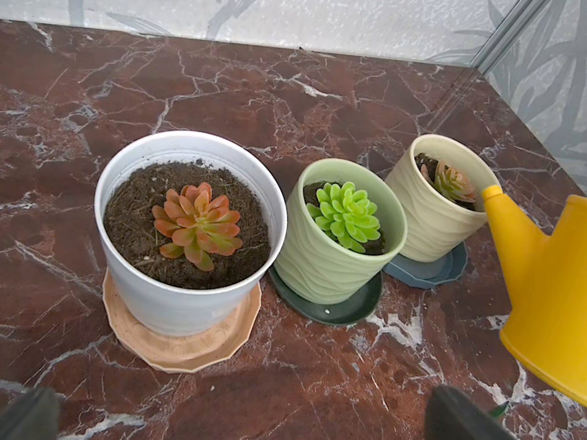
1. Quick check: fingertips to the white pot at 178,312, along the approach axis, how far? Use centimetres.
Moving straight along its axis, the tool tip reaches the level of the white pot at 178,312 after 11.9 centimetres.
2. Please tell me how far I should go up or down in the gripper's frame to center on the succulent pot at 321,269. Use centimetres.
The up/down offset of the succulent pot at 321,269 from the tool axis, in the gripper frame, is 11.5 centimetres down.
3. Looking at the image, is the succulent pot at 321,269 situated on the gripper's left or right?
With respect to the fingers, the succulent pot at 321,269 is located on the right.
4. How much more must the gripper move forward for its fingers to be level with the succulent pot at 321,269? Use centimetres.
The remaining forward travel before the fingers are even with the succulent pot at 321,269 is 20.0 centimetres.
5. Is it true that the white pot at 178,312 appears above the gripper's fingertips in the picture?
Yes.
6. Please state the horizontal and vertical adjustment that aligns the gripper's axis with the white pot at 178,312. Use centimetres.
The alignment correction needed for the white pot at 178,312 in the end effector's frame is 3.7 centimetres to the left and 8.3 centimetres down.
